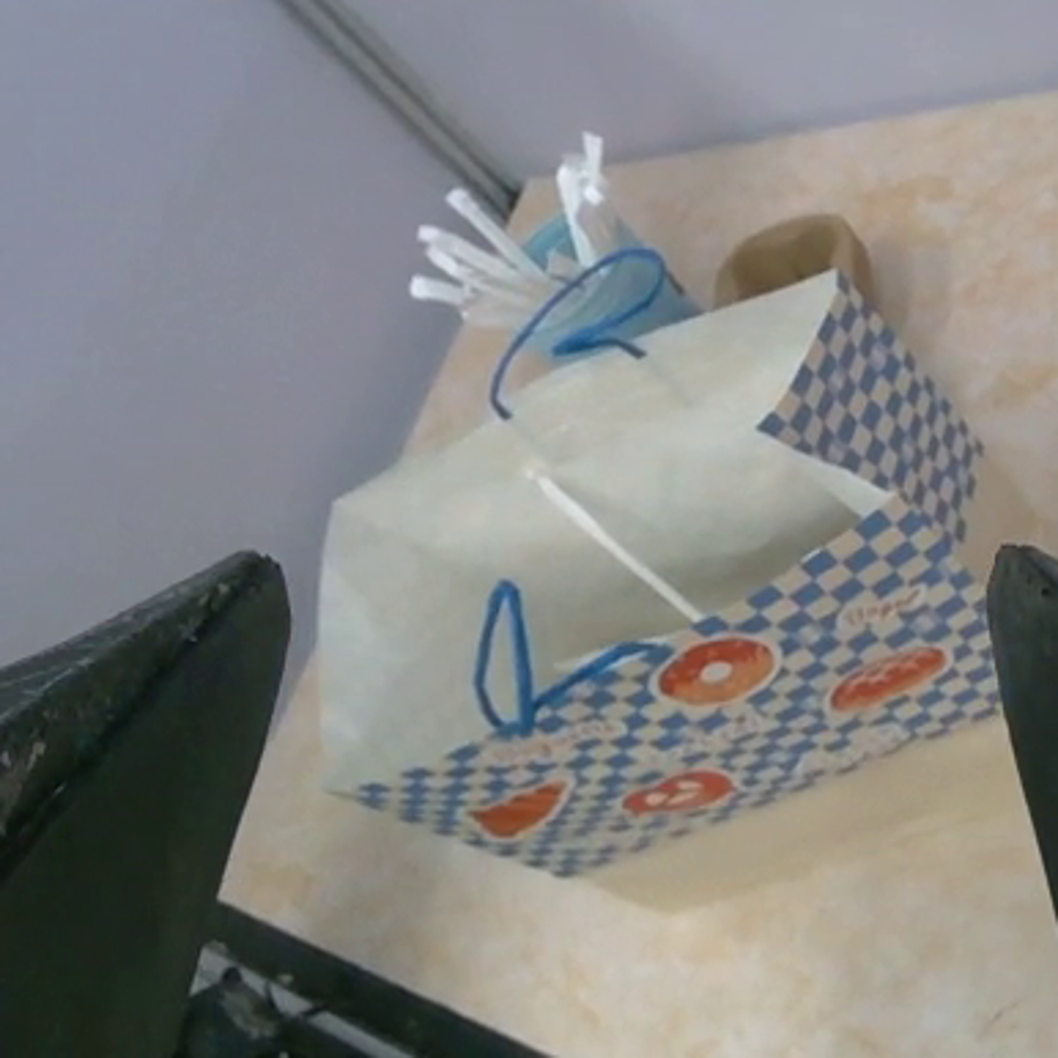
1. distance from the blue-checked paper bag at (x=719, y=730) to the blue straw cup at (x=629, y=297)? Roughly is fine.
0.37 m
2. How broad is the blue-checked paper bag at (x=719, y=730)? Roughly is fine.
0.37 m
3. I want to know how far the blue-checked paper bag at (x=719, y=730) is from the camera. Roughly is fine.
0.49 m
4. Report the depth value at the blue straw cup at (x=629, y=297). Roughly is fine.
0.79 m
